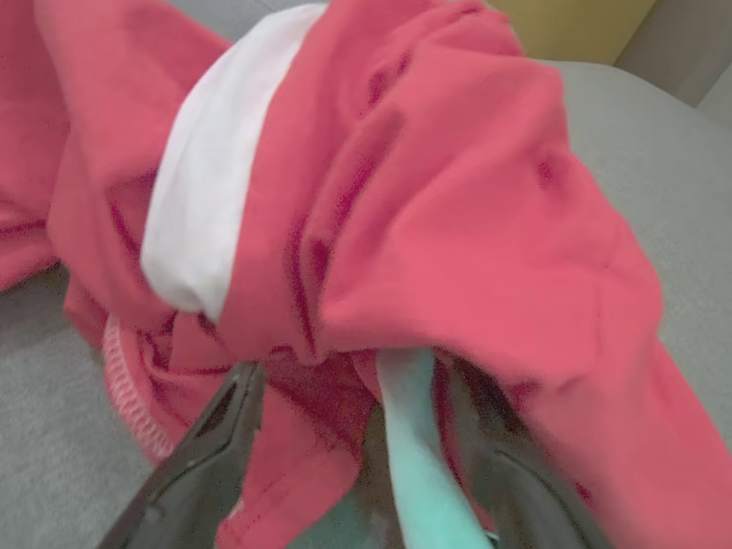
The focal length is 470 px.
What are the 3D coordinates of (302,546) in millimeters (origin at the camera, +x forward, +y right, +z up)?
(139, -19, -82)

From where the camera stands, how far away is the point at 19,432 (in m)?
0.147

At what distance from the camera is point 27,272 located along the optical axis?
0.164 meters

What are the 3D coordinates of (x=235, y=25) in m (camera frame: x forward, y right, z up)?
(0.623, -0.170, 0.322)

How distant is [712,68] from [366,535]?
120.0cm

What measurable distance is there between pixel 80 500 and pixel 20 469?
0.023 m

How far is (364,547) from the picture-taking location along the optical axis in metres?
0.143

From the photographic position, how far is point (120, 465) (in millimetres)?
143

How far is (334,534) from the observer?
0.144m

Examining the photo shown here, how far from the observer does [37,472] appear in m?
0.140

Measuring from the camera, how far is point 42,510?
134 millimetres

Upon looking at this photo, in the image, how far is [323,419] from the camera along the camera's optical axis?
0.463ft

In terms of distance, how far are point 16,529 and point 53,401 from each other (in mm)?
39

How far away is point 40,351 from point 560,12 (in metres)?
1.035

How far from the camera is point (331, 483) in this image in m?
0.135

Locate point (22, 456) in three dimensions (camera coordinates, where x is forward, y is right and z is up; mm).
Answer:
(143, -108, -57)
